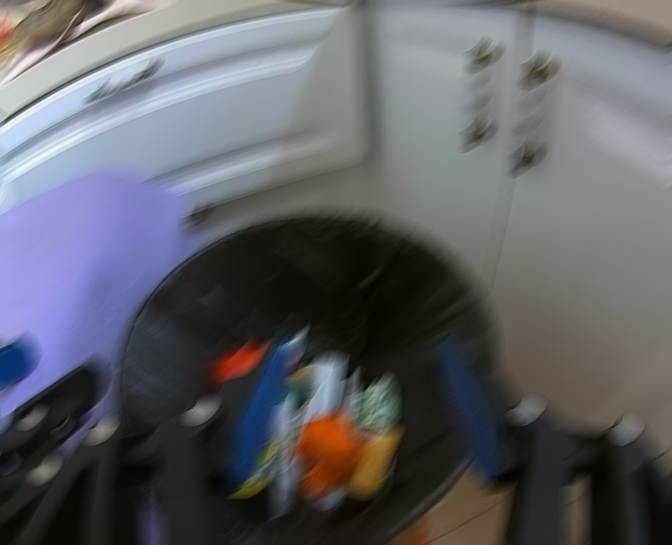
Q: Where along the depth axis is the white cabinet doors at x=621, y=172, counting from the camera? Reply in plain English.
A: Close to 8.1 inches.
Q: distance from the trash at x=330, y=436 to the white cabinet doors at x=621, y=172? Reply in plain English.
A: 11.6 inches or so.
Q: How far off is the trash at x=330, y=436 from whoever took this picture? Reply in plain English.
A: Close to 8.0 inches.
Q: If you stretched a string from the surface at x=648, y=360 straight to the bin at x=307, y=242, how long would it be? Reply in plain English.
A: I'd say 13.6 inches.
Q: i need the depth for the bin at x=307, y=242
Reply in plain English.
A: Maybe 12.8 inches.
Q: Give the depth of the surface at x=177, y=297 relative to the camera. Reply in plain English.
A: Its depth is about 11.2 inches.
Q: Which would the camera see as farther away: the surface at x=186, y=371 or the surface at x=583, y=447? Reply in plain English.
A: The surface at x=186, y=371.
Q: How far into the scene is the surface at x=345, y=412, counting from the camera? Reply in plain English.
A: Depth: 9.8 inches.
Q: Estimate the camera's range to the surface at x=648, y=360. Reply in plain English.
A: 8.6 inches from the camera.
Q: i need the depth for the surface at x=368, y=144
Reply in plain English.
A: Maybe 26.1 inches.
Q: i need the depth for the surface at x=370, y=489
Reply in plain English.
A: Roughly 7.9 inches.
